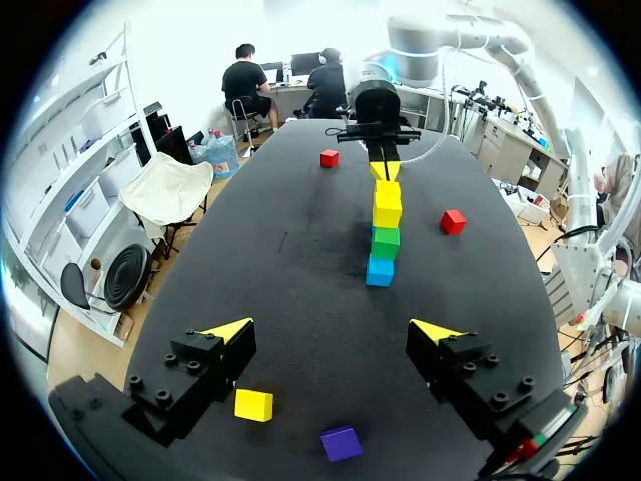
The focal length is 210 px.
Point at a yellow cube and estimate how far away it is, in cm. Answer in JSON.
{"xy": [388, 209], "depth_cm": 23.1}
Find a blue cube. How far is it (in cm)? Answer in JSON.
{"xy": [379, 268], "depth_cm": 24.8}
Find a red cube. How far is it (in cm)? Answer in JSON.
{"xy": [453, 222], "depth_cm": 30.1}
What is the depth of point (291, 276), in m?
0.279
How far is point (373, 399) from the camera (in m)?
0.175
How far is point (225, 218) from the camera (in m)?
0.355
